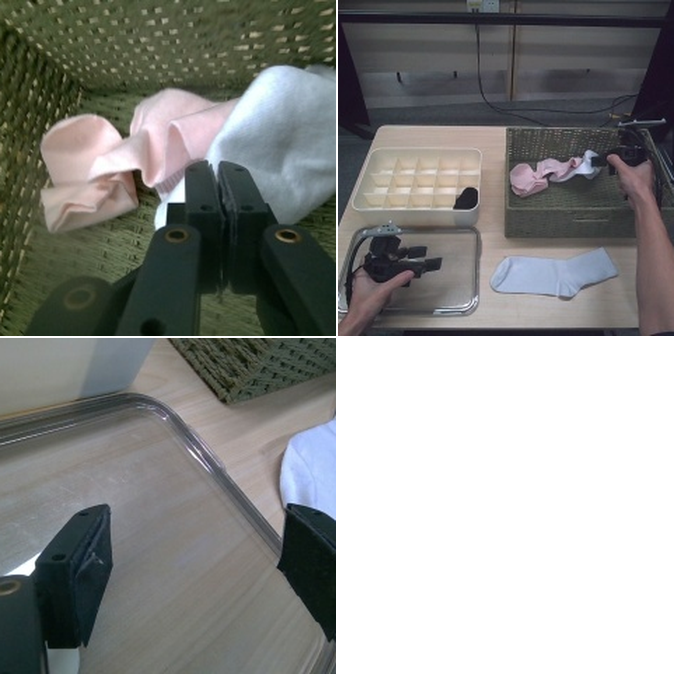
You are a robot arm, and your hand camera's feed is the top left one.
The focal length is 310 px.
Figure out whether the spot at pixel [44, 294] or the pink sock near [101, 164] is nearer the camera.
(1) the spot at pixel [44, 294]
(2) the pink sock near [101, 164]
2
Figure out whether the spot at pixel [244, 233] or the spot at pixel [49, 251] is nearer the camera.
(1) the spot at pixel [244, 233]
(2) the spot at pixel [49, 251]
1
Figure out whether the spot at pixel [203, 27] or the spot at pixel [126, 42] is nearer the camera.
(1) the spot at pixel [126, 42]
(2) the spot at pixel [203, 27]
2
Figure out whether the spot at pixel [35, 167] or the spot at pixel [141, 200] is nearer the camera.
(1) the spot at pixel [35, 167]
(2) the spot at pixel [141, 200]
2
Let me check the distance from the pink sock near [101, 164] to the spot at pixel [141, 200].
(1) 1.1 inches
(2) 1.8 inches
2
